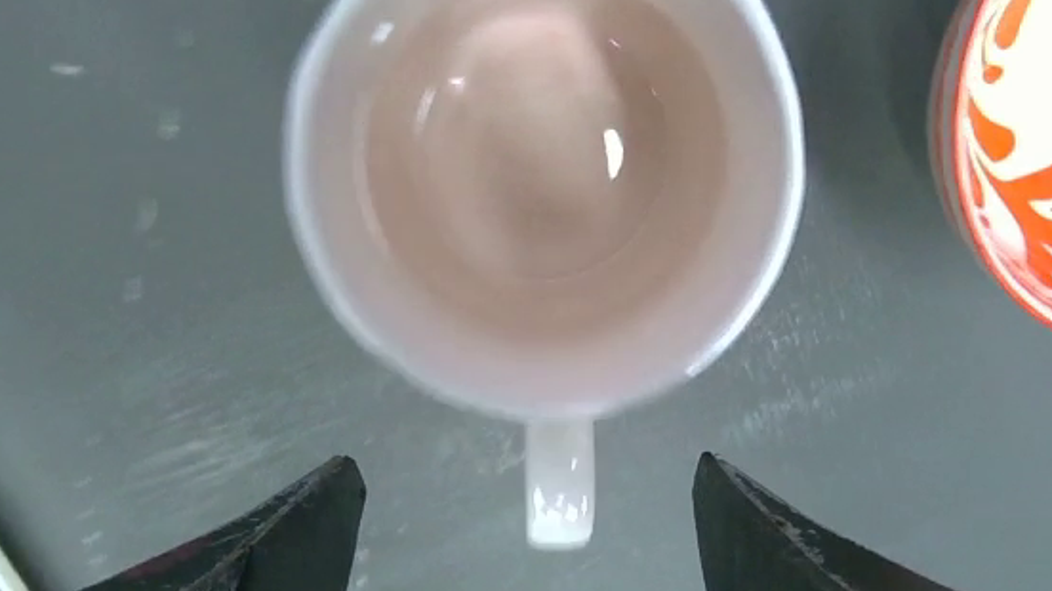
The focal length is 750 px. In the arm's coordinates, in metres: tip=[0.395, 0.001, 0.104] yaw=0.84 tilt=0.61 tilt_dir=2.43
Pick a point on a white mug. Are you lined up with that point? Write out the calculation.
White mug: at (376, 12)
Spot straight below the gripper: (534, 367)
Offset right in the picture ≈ -0.042 m
Offset up in the picture ≈ 0.098 m
Picture right, in the arm's axes = (cos(yaw), sin(yaw)) = (cos(0.84), sin(0.84)) = (0.667, 0.745)
Picture up, in the arm's axes = (-sin(yaw), cos(yaw)) = (-0.745, 0.667)
Move = offset right × picture right + offset up × picture up = -0.042 × (0.667, 0.745) + 0.098 × (-0.745, 0.667) = (-0.101, 0.034) m
Goal = tip + move = (0.395, 0.001) + (-0.101, 0.034) = (0.294, 0.035) m
Distance to move = √((-0.101)² + 0.034²) = 0.107 m
Lined up (within 0.02 m)? 0.107 ≥ 0.02, so no
